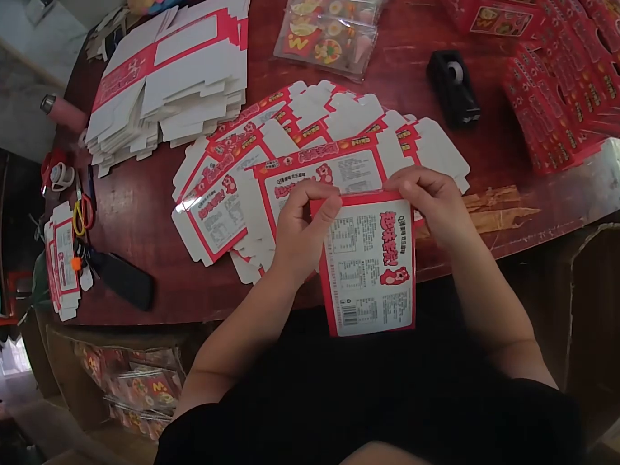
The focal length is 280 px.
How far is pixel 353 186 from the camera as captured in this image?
435 millimetres

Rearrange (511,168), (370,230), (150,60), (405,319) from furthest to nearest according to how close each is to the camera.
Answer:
(150,60)
(511,168)
(405,319)
(370,230)

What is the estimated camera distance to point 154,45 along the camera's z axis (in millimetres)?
493

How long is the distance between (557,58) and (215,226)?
65.1 centimetres

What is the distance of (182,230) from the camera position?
50.8cm

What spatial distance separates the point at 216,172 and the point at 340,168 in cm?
23.2

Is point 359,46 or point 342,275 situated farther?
point 359,46

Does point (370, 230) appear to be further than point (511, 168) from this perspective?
No

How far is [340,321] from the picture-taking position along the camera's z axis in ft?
1.192

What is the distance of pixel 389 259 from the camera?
0.330 m

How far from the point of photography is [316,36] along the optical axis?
460 mm

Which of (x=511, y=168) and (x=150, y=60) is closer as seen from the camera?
(x=511, y=168)

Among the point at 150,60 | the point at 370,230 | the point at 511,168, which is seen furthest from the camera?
the point at 150,60

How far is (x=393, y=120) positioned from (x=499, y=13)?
404 millimetres

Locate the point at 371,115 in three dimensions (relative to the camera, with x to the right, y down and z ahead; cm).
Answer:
(10.5, -20.5, 44.6)

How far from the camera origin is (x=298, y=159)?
44.5 cm

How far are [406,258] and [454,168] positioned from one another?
211 millimetres

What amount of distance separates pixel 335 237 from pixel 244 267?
0.215 m

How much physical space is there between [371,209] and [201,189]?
0.341 meters

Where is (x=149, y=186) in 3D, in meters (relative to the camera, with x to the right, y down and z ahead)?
(-0.360, -0.094, 0.537)

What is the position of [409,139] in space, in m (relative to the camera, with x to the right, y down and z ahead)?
(0.168, -0.159, 0.433)

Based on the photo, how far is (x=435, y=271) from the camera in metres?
0.433

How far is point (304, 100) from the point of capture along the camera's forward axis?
1.553 feet
